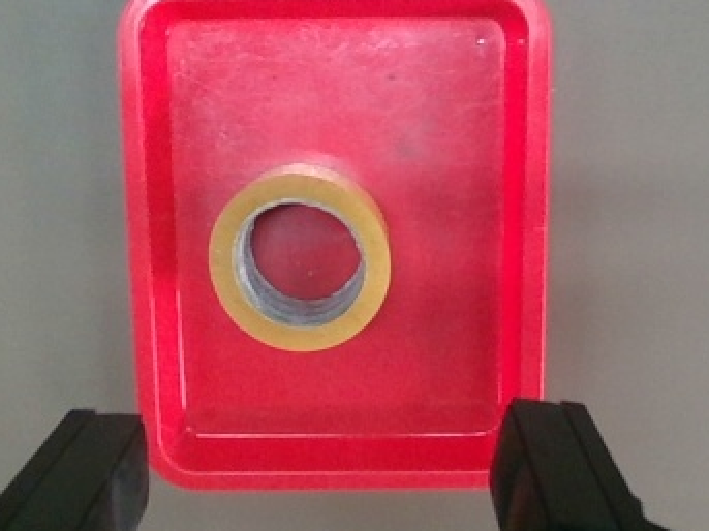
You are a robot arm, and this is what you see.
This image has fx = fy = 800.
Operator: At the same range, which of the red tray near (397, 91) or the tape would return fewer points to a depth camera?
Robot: The tape
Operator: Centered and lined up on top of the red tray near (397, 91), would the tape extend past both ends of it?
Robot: No
